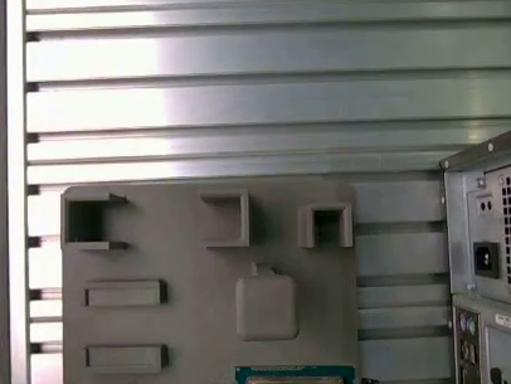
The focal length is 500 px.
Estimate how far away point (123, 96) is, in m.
0.383
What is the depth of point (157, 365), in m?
0.354
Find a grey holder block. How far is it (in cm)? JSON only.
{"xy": [324, 224], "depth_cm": 36.4}
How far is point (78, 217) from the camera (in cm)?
34.9
